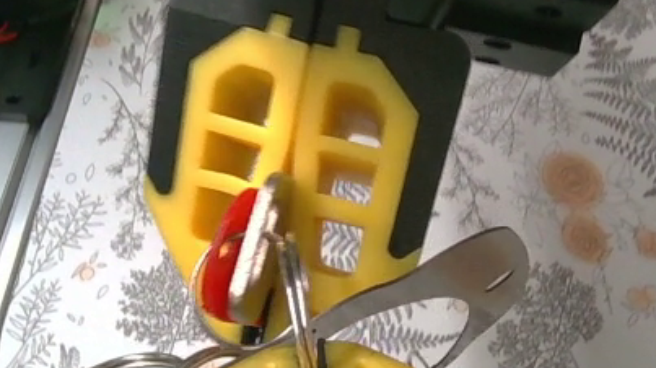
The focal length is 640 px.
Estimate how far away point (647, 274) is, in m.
0.363
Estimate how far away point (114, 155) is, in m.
0.388
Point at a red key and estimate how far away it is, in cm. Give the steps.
Location: (222, 258)
Edges: (213, 315), (236, 197)
Size in pixels = √((236 - 213)² + (315 - 197)²) = 120 px
True size ≈ 1.9 cm
Distance = focal length × true size / size in pixels = 640 × 1.9 / 120 = 10.1 cm
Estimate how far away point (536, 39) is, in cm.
13.5
